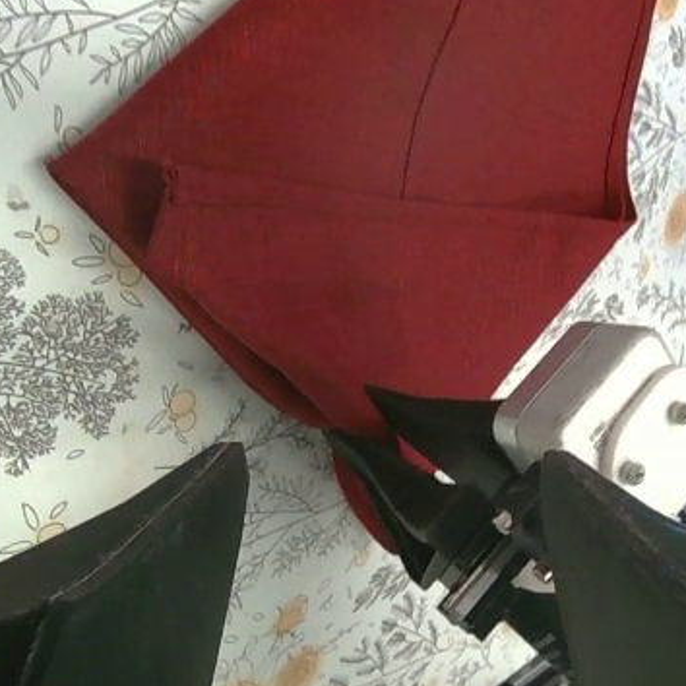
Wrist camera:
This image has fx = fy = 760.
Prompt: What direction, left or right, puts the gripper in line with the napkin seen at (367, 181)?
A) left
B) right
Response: A

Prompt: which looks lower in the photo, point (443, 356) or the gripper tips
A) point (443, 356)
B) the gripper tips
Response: B

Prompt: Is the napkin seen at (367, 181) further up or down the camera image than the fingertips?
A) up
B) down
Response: A

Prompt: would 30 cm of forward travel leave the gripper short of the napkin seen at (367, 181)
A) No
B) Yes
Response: A

